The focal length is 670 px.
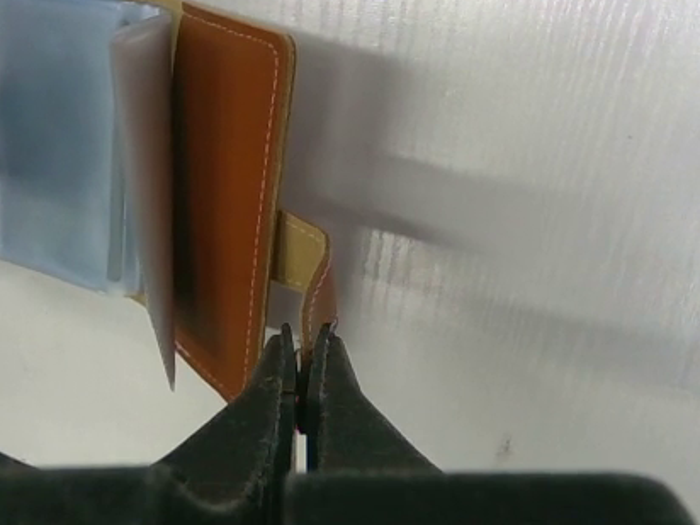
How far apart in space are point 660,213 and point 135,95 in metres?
0.134

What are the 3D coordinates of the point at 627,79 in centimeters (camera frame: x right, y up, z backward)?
(6.7, 4.4, -16.1)

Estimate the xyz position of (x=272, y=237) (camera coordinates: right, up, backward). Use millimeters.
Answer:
(-19, 6, -166)

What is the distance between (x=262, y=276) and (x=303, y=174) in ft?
0.147

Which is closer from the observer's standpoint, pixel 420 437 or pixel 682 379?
pixel 682 379

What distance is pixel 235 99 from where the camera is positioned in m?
0.160

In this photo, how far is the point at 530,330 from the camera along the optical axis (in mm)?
187

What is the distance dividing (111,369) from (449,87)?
165 millimetres

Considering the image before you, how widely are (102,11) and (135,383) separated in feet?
0.435

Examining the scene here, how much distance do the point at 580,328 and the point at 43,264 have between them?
17.7 centimetres

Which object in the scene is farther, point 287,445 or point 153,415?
point 153,415

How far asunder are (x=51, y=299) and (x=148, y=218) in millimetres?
106

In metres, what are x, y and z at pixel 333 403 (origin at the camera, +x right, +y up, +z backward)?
(-0.003, -0.022, -0.102)

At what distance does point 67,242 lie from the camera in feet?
0.737

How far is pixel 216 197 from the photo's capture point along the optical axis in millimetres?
171

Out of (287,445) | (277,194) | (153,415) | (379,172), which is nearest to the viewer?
(287,445)

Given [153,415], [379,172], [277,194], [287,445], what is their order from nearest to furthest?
[287,445]
[277,194]
[379,172]
[153,415]

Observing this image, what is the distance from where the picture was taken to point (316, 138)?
195mm

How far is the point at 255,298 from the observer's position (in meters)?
0.170

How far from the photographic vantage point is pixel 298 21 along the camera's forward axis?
188 mm

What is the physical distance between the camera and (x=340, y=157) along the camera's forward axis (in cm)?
19.4

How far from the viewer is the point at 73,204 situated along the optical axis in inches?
8.63

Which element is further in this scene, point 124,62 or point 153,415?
point 153,415
